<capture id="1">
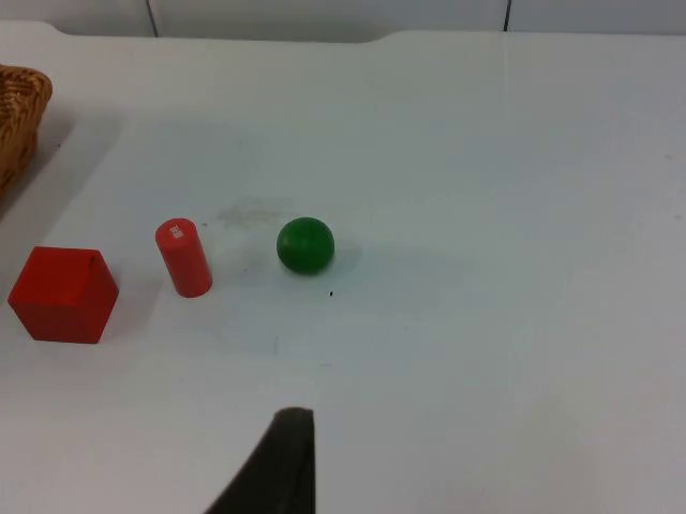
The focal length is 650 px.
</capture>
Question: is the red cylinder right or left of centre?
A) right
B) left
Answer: B

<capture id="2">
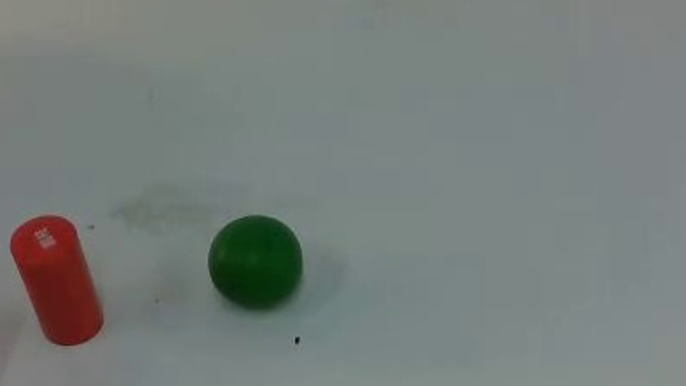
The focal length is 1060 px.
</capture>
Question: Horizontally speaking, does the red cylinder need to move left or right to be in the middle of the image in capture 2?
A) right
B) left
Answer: A

